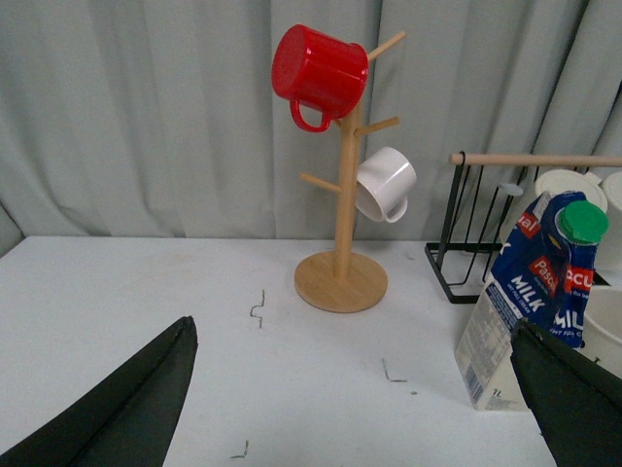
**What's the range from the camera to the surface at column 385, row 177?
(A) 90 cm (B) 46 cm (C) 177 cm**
B

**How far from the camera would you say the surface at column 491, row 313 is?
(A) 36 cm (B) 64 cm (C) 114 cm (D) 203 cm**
A

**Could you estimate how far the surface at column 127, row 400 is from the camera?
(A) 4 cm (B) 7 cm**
B

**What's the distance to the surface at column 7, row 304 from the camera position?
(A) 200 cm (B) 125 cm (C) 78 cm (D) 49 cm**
D

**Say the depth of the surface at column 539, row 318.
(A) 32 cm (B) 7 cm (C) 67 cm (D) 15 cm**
A

